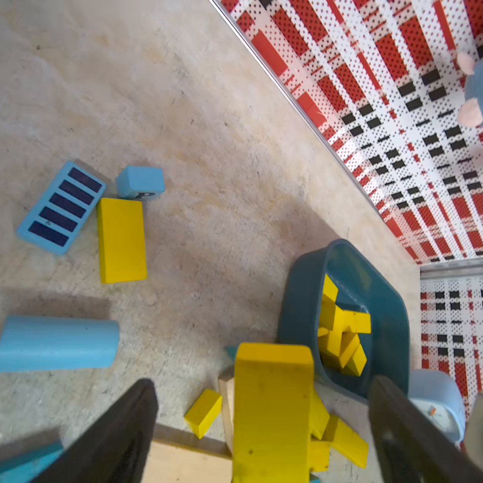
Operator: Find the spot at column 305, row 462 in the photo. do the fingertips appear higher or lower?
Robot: The fingertips are higher in the photo.
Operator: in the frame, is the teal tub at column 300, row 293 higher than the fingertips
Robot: Yes.
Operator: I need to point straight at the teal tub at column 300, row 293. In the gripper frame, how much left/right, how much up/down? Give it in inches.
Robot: It's 1.8 in right and 4.2 in down in the gripper's frame.
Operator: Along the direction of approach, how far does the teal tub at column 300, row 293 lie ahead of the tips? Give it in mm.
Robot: 192 mm or so.
